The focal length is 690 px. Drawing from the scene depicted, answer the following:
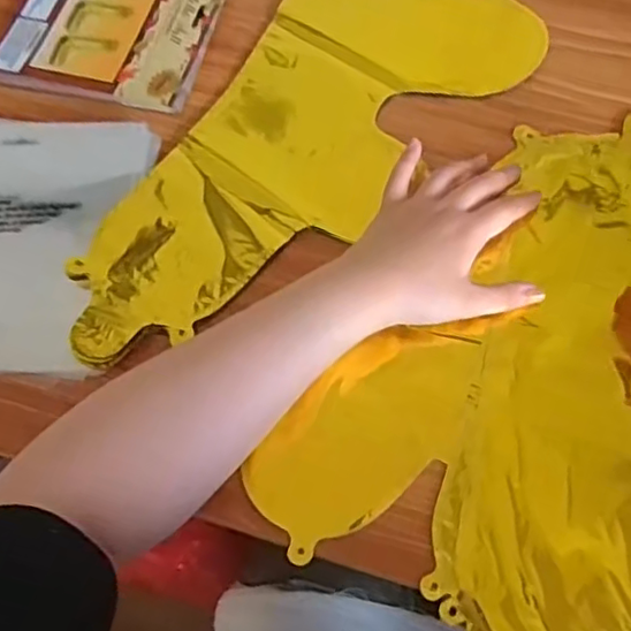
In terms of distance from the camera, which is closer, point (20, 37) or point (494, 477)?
point (494, 477)

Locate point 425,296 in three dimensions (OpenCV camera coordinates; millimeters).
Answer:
(74, -12, 452)

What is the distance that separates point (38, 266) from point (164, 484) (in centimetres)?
22.6

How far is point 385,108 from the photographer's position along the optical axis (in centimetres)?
55.6

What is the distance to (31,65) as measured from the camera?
0.579m

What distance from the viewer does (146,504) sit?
38.8 centimetres

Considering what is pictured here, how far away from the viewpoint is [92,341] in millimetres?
477

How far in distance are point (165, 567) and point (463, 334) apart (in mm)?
400

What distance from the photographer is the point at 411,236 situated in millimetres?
464

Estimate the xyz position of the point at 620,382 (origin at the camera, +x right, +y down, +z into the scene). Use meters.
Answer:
(0.205, 0.045, 0.444)

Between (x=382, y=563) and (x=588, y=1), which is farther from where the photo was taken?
(x=588, y=1)

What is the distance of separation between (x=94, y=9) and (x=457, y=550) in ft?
1.713

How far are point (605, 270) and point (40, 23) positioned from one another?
0.493 m

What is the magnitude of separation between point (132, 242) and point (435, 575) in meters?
0.310

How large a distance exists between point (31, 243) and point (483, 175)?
1.112 feet

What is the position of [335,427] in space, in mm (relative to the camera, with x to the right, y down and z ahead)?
(14, 76, 461)

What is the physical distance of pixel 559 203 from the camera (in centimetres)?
50.6

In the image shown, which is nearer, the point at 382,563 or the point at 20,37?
the point at 382,563

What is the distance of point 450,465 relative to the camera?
0.435 meters

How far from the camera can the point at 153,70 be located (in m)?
0.572

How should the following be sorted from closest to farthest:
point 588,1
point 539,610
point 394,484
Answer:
point 539,610
point 394,484
point 588,1

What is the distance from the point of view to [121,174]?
0.544 meters

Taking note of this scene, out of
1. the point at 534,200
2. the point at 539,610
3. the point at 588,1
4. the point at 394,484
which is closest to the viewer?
the point at 539,610
